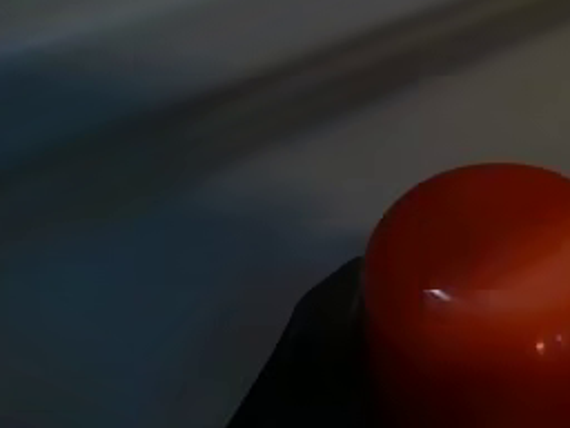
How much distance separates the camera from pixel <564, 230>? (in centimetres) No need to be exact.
7 centimetres from the camera.
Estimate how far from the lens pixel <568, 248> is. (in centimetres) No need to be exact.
7 centimetres.
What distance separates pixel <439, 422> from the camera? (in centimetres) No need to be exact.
Roughly 7 centimetres from the viewpoint.
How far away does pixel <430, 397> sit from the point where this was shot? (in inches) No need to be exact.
Pixel <430, 397> sits about 3 inches away.
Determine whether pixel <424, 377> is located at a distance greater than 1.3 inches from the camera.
Yes
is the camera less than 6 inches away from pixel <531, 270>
Yes
